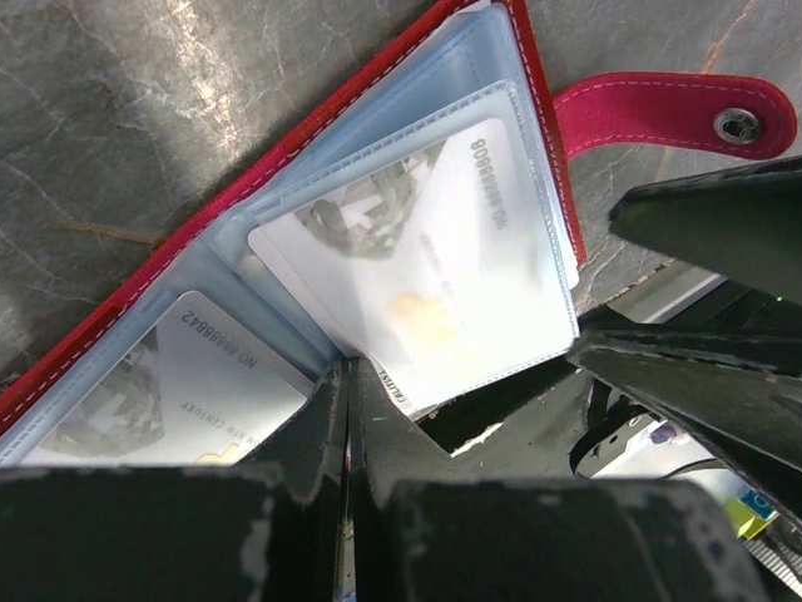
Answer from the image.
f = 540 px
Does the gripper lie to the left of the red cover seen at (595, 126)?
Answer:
yes
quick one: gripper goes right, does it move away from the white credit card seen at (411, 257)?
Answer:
no
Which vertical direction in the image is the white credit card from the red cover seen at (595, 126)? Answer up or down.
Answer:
down
